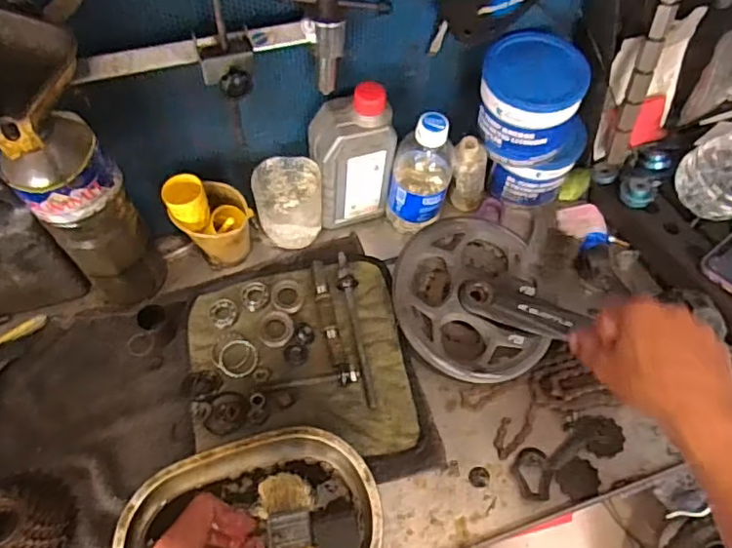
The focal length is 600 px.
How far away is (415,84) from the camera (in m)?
0.634

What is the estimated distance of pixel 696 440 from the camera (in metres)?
0.387

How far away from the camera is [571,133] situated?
2.150 feet

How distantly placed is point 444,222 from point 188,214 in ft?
0.867

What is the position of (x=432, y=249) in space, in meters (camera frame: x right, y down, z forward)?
(0.071, -0.026, 0.638)

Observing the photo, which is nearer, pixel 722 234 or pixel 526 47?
pixel 526 47

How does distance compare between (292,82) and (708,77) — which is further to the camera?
(708,77)

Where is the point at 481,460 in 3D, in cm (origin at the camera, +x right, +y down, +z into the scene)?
(11.1, 17.9, 57.8)

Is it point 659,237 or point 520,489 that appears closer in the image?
point 520,489

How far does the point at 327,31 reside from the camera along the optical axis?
20.28 inches

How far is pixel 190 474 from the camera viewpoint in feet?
1.765

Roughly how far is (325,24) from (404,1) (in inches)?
3.43

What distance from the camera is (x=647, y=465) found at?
0.575 meters

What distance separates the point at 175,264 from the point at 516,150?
1.299 ft

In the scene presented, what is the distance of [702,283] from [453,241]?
257 mm

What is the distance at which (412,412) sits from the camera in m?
0.595

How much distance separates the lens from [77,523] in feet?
1.762

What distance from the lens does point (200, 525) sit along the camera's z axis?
0.432m

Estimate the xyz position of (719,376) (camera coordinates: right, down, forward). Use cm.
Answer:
(24.5, 7.1, 41.7)

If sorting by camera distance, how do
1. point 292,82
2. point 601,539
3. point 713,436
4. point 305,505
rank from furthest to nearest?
point 601,539
point 292,82
point 305,505
point 713,436

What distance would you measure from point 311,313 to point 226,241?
0.116 m

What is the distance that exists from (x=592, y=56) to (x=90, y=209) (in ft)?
1.672

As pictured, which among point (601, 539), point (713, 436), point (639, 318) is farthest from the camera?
point (601, 539)
